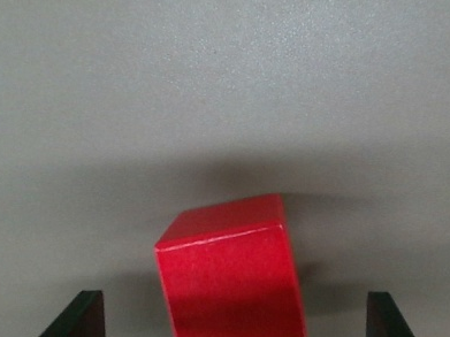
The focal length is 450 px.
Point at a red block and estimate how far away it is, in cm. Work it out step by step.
Pixel: (223, 255)
Endpoints: (164, 293), (294, 266)
Size in the image = sqrt((294 - 164)^2 + (293 - 266)^2) = 133 px
Physical size ≈ 4.8 cm
Distance from the camera = focal length * physical size / size in the image = 450 * 4.8 / 133 = 16.2 cm
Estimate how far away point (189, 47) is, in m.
0.20
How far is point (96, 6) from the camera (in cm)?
20.1
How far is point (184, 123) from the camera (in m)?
0.21
